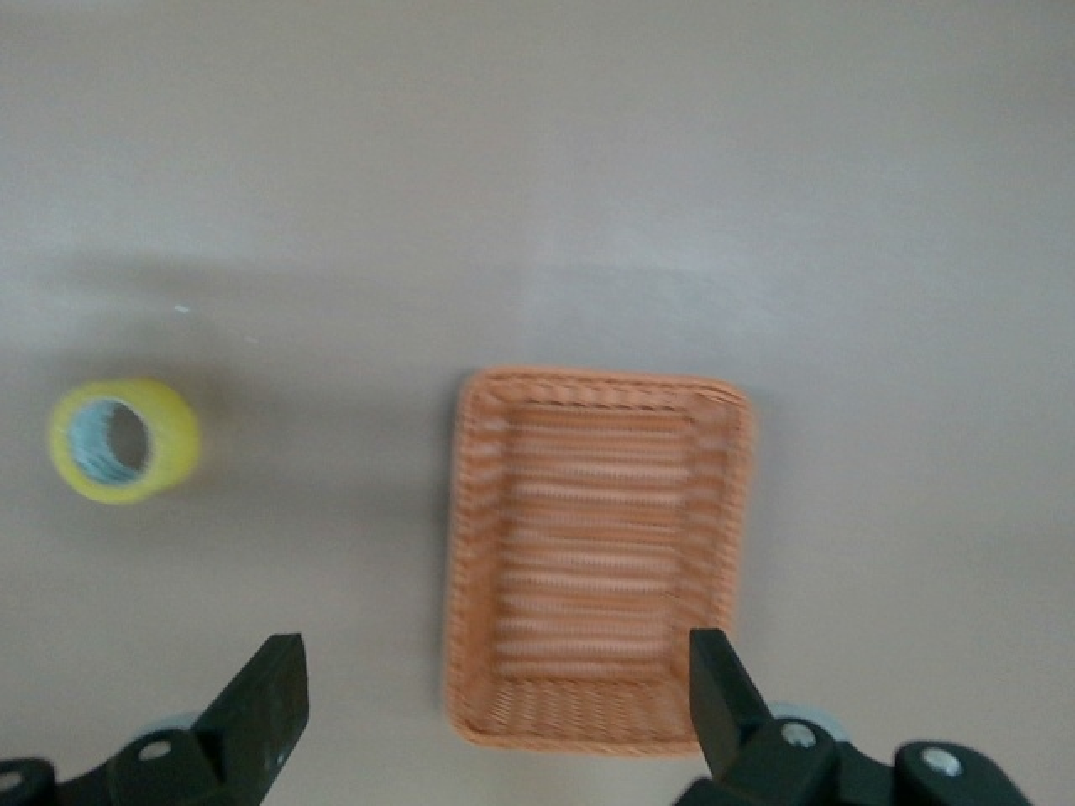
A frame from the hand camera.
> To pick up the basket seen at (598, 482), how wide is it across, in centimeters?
Roughly 24.6 cm.
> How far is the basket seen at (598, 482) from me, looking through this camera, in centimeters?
Roughly 60.6 cm.
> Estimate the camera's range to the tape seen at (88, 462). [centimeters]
Roughly 57.7 cm.
